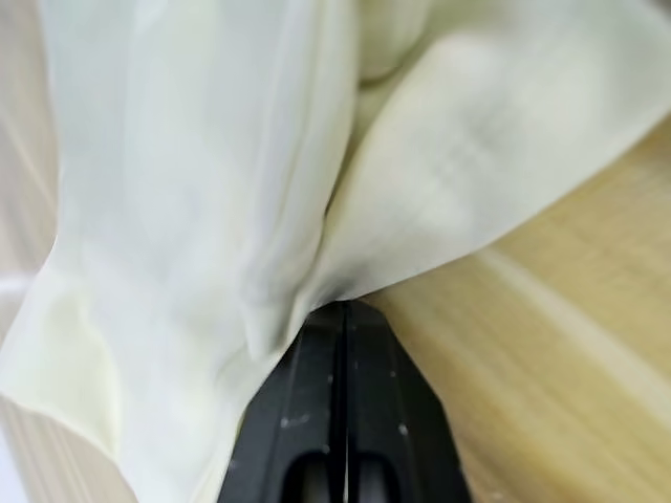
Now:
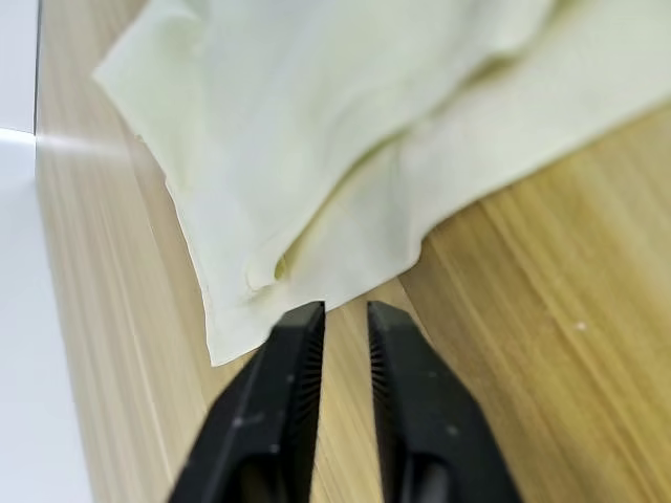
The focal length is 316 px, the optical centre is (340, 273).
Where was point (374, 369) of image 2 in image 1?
on the gripper
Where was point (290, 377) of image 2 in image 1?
on the gripper
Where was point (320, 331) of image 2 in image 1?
on the gripper
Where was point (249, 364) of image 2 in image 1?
on the gripper
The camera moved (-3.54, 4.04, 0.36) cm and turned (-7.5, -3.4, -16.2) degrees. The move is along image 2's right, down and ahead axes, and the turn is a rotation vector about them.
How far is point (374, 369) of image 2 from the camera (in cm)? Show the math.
Match in image 1: it moves with the camera, so can't triangulate
Depth ~ 7.8 cm
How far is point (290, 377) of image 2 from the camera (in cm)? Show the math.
Match in image 1: it moves with the camera, so can't triangulate
Depth ~ 6.3 cm
